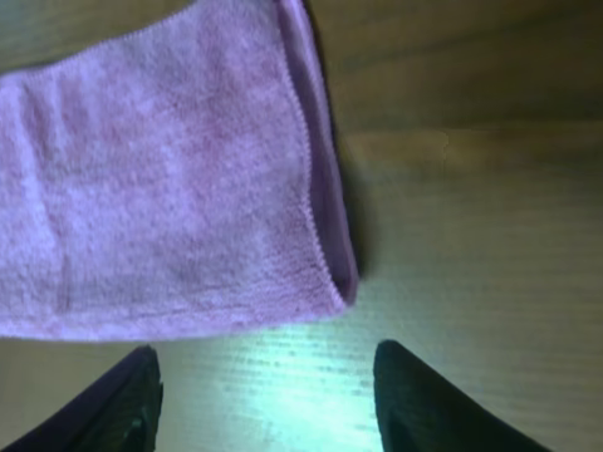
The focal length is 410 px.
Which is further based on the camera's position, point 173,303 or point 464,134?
point 173,303

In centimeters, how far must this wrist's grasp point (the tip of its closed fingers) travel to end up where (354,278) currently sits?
8.5

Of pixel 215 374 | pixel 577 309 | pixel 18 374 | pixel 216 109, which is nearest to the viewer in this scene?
pixel 577 309

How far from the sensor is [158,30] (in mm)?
185

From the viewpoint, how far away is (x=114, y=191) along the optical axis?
0.653 ft

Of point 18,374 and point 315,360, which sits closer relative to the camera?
point 315,360

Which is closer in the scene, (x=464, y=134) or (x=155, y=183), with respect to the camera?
(x=464, y=134)

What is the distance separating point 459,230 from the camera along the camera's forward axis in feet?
0.533

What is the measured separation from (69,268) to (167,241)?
66 mm

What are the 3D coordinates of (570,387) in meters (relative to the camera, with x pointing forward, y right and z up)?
(0.159, 0.097, -0.059)

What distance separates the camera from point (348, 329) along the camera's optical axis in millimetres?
180

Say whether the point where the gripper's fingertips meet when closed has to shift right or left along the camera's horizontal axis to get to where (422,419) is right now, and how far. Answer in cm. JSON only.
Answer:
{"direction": "right", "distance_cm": 3.0}

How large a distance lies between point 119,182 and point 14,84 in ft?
0.298

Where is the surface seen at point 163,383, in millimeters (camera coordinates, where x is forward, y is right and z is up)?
(215, -75, -86)

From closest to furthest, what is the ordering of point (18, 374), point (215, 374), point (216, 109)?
point (216, 109)
point (215, 374)
point (18, 374)

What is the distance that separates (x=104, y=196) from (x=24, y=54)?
0.103m

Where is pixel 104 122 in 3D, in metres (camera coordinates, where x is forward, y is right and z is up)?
(0.197, -0.100, 0.053)

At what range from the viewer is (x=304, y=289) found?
15.5cm

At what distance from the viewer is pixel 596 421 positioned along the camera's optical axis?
15.8 cm

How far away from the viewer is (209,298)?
175mm

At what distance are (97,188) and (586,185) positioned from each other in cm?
21.0

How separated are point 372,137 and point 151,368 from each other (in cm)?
12.1

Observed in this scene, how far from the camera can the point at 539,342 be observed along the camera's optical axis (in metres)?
0.160

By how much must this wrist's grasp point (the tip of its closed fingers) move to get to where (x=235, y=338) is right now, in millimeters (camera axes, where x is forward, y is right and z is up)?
(103, -22, -21)

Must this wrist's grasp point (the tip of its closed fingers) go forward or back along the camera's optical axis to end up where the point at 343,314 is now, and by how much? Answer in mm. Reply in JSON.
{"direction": "forward", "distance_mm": 86}

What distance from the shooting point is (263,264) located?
0.544 feet

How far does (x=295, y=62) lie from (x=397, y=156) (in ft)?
0.188
